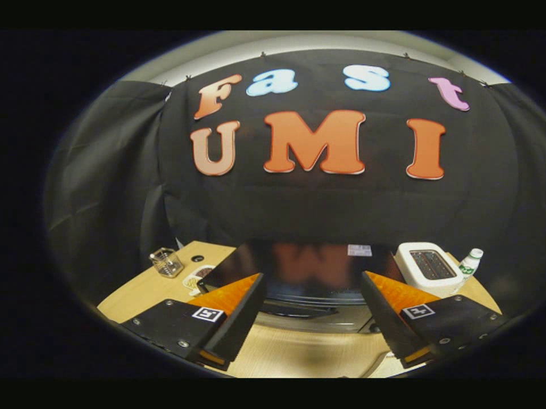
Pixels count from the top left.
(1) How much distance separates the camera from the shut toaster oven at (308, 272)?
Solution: About 31.7 centimetres.
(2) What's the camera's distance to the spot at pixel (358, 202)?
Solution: About 54.6 centimetres.
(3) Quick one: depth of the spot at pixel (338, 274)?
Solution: About 29.8 centimetres.
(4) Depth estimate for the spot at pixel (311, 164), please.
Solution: About 56.2 centimetres.
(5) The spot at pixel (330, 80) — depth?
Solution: About 44.5 centimetres.
